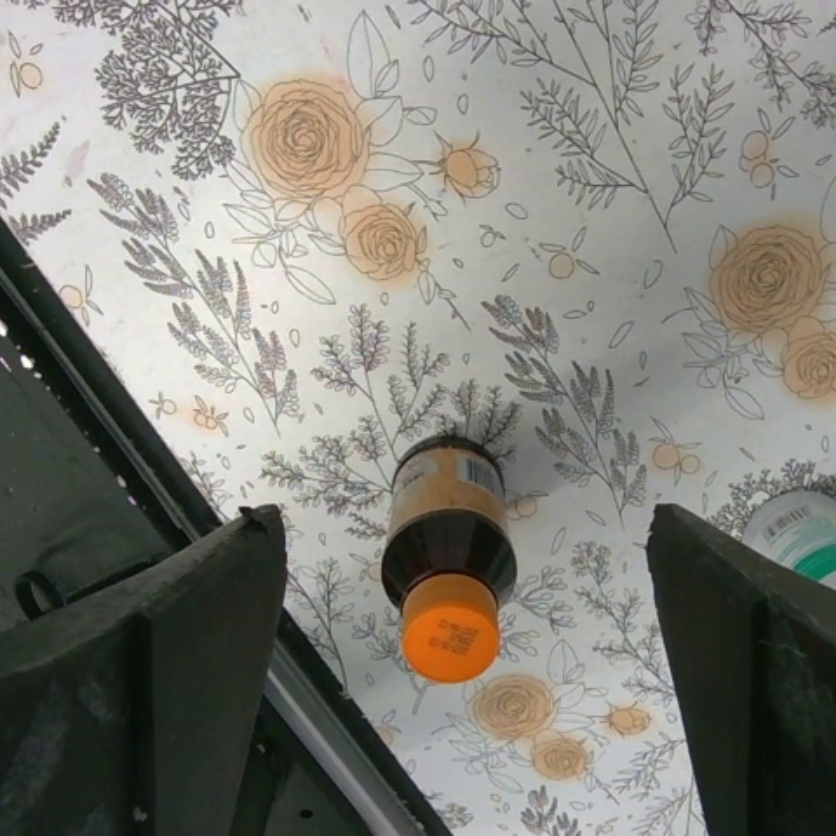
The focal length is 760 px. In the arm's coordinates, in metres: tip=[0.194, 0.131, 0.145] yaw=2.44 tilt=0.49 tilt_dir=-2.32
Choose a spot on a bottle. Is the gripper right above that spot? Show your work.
Bottle: pixel (450, 570)
Where the gripper would land: (462, 332)
Gap right in the picture ~ -0.006 m
Gap up in the picture ~ -0.052 m
Picture right, in the arm's axes = (cos(yaw), sin(yaw)) = (cos(2.44), sin(2.44)) = (-0.764, 0.645)
Picture up, in the arm's axes = (-sin(yaw), cos(yaw)) = (-0.645, -0.764)
Move = gap right * picture right + gap up * picture up = -0.006 * (-0.764, 0.645) + (-0.052) * (-0.645, -0.764) = (0.038, 0.036) m
Target = tip + move = (0.194, 0.131) + (0.038, 0.036) = (0.232, 0.167) m
Length of the move = sqrt(0.038**2 + 0.036**2) = 0.052 m
Lined up (within 0.02 m)? 0.052 >= 0.02, so no
